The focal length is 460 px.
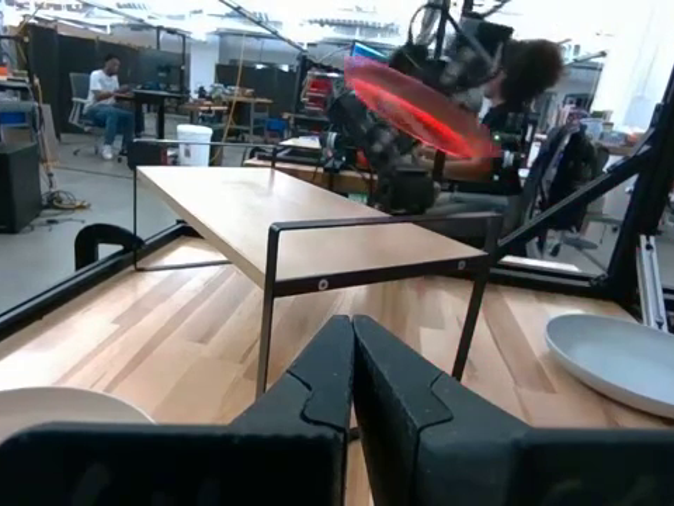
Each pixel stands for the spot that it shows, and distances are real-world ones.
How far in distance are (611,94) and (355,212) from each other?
193.12 inches

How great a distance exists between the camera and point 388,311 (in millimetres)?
602

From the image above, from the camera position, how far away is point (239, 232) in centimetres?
35.4

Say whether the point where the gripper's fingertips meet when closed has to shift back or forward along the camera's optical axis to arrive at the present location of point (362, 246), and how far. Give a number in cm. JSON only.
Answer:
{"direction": "forward", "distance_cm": 24.1}

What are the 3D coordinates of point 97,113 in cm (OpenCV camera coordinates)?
(-256.3, -149.5, 471.8)

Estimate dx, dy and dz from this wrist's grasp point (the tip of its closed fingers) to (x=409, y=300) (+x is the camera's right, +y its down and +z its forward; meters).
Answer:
(0.097, 0.046, 0.537)

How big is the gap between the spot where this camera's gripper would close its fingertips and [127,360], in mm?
384

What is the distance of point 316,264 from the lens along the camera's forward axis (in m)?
0.311

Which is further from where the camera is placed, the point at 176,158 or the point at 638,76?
the point at 176,158

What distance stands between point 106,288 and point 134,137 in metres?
4.853

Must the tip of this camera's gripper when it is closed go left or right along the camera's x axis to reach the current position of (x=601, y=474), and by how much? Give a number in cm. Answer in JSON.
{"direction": "right", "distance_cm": 1.7}

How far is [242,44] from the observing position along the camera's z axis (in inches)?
184.58

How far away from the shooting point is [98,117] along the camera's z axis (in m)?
4.743

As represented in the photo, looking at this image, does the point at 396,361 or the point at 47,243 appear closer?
the point at 396,361

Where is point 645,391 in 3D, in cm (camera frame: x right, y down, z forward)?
(32.3, 14.5, 48.8)

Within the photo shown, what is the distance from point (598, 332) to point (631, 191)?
0.272 meters

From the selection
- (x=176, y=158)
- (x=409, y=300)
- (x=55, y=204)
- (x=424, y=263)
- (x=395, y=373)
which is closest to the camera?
(x=395, y=373)

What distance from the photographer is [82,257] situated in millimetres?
636

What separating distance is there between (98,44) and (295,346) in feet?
17.265

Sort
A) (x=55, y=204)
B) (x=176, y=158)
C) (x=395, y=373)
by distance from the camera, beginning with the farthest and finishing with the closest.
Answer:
1. (x=176, y=158)
2. (x=55, y=204)
3. (x=395, y=373)

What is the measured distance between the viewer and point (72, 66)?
4597 mm

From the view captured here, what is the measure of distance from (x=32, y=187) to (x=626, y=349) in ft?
12.479

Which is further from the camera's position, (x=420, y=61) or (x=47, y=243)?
(x=47, y=243)

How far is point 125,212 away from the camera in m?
3.596

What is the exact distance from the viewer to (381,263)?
33.1 centimetres

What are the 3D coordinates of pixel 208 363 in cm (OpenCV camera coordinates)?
(-12.6, 10.8, 43.6)

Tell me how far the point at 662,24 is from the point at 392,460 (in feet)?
17.920
